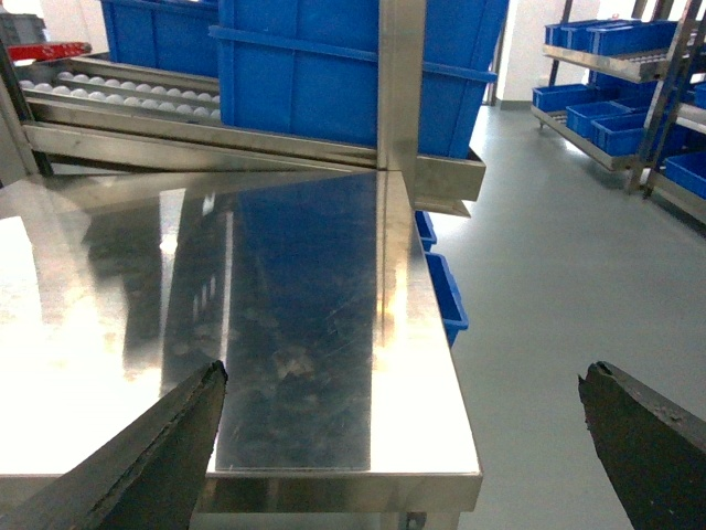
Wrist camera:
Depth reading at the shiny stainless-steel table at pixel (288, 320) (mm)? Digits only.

382

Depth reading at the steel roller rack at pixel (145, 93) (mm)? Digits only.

1022

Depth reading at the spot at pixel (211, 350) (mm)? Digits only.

348

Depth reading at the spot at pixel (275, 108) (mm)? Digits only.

779

